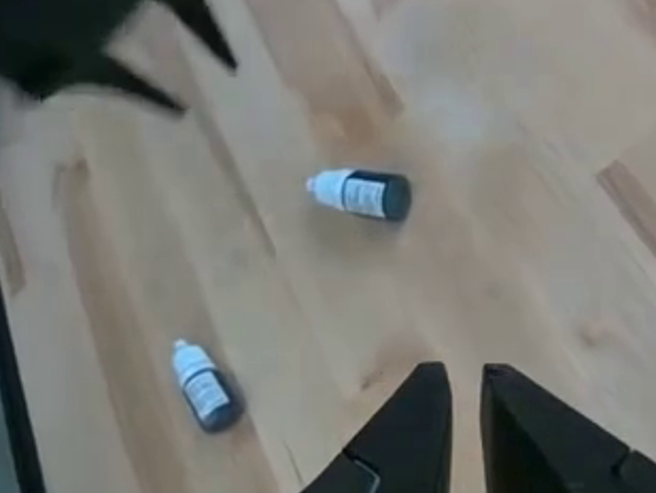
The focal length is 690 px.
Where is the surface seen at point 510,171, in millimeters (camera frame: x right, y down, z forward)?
(71, -29, 262)

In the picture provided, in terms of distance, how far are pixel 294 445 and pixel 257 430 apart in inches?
0.82

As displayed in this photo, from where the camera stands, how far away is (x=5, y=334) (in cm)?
43.6

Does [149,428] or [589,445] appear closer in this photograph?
[589,445]

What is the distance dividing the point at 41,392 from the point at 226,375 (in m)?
0.139

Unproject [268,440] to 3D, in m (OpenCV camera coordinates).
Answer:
(-0.025, 0.084, 0.299)

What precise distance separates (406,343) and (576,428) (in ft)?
0.629

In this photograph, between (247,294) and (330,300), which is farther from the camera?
(247,294)

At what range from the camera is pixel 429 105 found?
0.292 m

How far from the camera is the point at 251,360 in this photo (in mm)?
316

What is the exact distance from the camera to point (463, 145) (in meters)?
0.277

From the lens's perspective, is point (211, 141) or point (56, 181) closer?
point (211, 141)

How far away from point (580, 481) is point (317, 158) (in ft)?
0.869

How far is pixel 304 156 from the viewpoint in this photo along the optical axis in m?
0.327

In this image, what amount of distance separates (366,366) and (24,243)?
26.5 cm

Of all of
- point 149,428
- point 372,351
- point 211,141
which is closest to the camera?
point 372,351

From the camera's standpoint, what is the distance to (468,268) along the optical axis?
26.2 centimetres

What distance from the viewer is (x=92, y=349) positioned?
0.384 metres

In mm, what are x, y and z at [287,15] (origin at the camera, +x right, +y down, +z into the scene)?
(-19, -115, 357)

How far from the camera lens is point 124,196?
1.311 ft

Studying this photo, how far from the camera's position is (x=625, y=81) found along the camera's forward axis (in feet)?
0.797

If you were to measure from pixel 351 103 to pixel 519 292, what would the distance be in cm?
12.2

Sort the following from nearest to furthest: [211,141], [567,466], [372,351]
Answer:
[567,466] < [372,351] < [211,141]
